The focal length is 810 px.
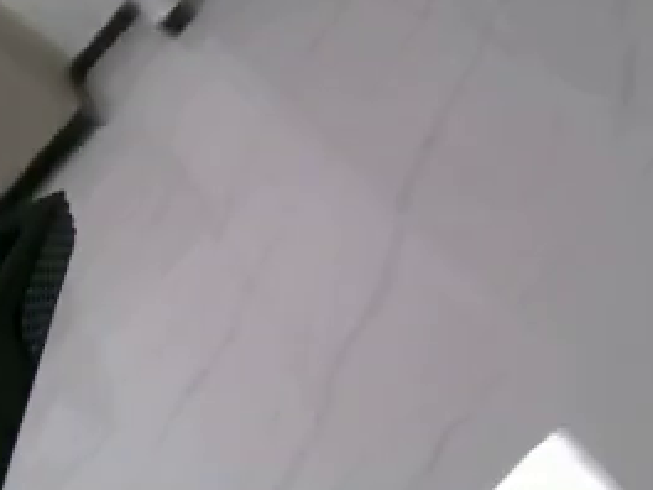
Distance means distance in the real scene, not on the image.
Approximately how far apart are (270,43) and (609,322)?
5.470 ft

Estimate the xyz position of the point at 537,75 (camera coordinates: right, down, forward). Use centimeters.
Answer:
(42.0, -33.7, 160.9)

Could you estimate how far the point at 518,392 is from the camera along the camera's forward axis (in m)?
1.212

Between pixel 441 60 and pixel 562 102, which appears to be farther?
pixel 441 60

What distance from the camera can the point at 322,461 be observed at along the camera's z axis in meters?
1.369

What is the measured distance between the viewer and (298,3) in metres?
2.613

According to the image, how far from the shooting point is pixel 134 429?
5.818ft

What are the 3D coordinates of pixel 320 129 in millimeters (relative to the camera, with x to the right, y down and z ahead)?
(-16, -289, 2033)

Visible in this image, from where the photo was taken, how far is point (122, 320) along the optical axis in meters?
2.088

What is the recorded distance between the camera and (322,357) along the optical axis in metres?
1.523

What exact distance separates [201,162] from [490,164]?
1.054 meters

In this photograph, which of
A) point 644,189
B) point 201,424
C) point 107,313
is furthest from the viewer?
point 107,313

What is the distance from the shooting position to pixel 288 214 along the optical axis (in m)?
1.888

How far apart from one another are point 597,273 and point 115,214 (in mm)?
1673

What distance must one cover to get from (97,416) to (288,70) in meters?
1.106

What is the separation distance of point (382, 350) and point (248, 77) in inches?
52.29

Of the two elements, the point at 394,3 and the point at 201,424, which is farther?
the point at 394,3

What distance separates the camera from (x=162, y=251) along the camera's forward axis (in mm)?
2183

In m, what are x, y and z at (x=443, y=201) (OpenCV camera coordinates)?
(0.227, -0.083, 1.565)

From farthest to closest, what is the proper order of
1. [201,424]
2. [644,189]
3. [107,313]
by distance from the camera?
[107,313] → [201,424] → [644,189]

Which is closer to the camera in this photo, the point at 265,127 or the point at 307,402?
the point at 307,402

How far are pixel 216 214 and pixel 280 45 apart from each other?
68.0 centimetres

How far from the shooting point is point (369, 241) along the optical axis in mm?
1640
